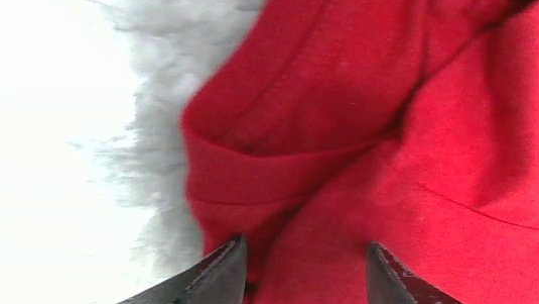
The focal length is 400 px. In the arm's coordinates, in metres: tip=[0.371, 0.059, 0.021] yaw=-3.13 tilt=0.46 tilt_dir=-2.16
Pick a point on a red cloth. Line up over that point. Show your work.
Red cloth: pixel (446, 113)
Going straight down, the gripper lands at: (305, 248)
Gap right in the picture ≈ 0.049 m
Gap up in the picture ≈ 0.050 m
Picture right, in the arm's axes = (cos(yaw), sin(yaw)) = (cos(-3.13), sin(-3.13)) = (-1.000, -0.012)
Picture up, in the arm's axes = (-sin(yaw), cos(yaw)) = (0.012, -1.000)
Move = gap right × picture right + gap up × picture up = 0.049 × (-1.000, -0.012) + 0.050 × (0.012, -1.000) = (-0.048, -0.051) m
New position = tip + move = (0.371, 0.059) + (-0.048, -0.051) = (0.323, 0.008) m
Length of the move = √((-0.048)² + (-0.051)²) = 0.070 m
Lined up to begin with (within 0.02 m)? 0.070 ≥ 0.02, so no
